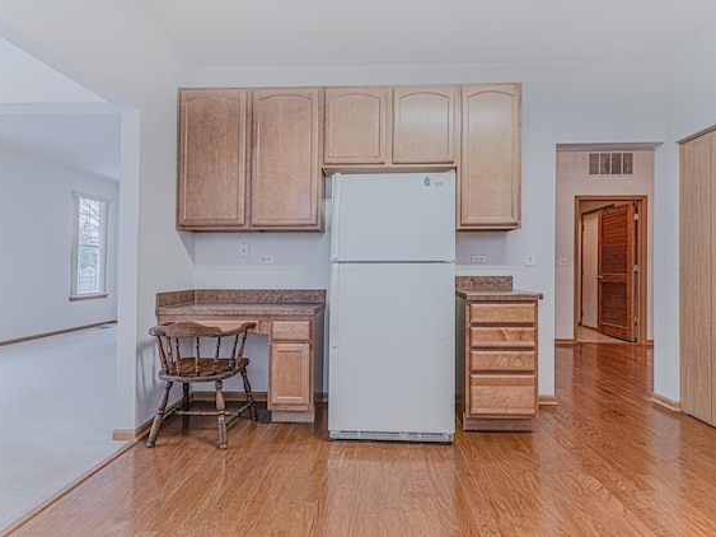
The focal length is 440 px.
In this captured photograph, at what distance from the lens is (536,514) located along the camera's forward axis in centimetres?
187

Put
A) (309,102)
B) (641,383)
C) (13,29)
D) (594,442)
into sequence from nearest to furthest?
1. (13,29)
2. (594,442)
3. (309,102)
4. (641,383)

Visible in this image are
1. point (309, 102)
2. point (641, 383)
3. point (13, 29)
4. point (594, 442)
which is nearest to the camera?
point (13, 29)

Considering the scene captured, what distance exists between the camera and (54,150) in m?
6.04

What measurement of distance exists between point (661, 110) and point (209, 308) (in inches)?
146

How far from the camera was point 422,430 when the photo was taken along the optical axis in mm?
2643

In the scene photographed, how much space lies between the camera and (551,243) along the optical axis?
3.35 m

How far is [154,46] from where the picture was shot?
291 cm

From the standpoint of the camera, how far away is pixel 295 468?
7.65 feet

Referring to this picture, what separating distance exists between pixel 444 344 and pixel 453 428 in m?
0.51

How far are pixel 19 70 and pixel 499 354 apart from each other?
3.76m

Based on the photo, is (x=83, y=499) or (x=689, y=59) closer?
(x=83, y=499)

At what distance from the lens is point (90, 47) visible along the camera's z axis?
2.28 m

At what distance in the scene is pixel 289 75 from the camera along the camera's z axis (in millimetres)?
3537

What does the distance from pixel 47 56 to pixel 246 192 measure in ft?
4.49

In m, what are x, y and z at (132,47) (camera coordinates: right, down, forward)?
(-1.35, -1.33, 2.66)

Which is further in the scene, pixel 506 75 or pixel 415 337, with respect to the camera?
pixel 506 75

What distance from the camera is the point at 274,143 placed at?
3167 mm

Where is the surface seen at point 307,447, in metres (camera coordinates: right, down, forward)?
(-0.30, 1.07, 2.62)

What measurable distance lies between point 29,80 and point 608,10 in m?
3.85

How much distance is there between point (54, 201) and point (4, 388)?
392 centimetres

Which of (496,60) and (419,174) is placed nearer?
(419,174)

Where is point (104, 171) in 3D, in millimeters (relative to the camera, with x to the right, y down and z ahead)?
(-4129, -1589, 7222)
